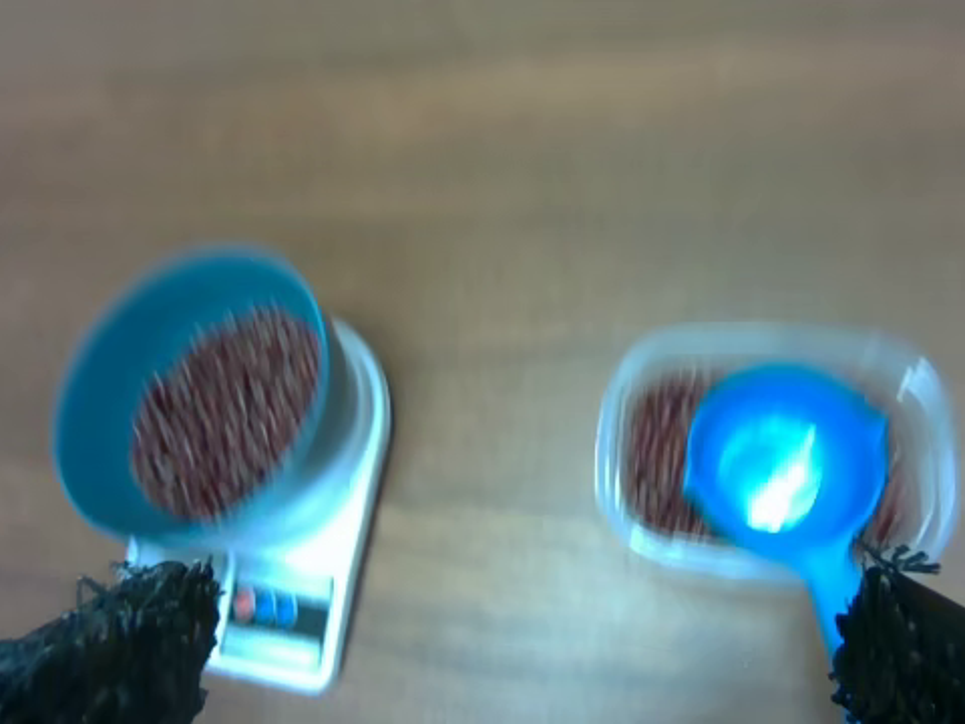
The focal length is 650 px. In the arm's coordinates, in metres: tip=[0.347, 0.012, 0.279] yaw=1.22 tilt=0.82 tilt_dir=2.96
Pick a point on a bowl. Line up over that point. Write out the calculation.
Bowl: at (101, 393)
Where the gripper would land: (634, 610)
Error right in the image ≈ -0.303 m
Error up in the image ≈ 0.117 m
Image right, in the arm's axes = (cos(yaw), sin(yaw)) = (cos(1.22), sin(1.22)) = (0.344, 0.939)
Image up, in the arm's axes = (-sin(yaw), cos(yaw)) = (-0.939, 0.344)
Move = error right * image right + error up * image up = -0.303 * (0.344, 0.939) + 0.117 * (-0.939, 0.344) = (-0.214, -0.244) m
Goal = tip + move = (0.347, 0.012) + (-0.214, -0.244) = (0.133, -0.232) m
Length of the move = sqrt((-0.214)^2 + (-0.244)^2) = 0.325 m
Already lined up (within 0.02 m)? 0.325 >= 0.02, so no
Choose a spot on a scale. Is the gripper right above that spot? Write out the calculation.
Scale: at (352, 501)
Where the gripper would land: (634, 610)
Error right in the image ≈ -0.164 m
Error up in the image ≈ 0.060 m
Image right, in the arm's axes = (cos(yaw), sin(yaw)) = (cos(1.22), sin(1.22)) = (0.344, 0.939)
Image up, in the arm's axes = (-sin(yaw), cos(yaw)) = (-0.939, 0.344)
Move = error right * image right + error up * image up = -0.164 * (0.344, 0.939) + 0.060 * (-0.939, 0.344) = (-0.113, -0.133) m
Goal = tip + move = (0.347, 0.012) + (-0.113, -0.133) = (0.234, -0.121) m
Length of the move = sqrt((-0.113)^2 + (-0.133)^2) = 0.175 m
Lined up (within 0.02 m)? 0.175 >= 0.02, so no
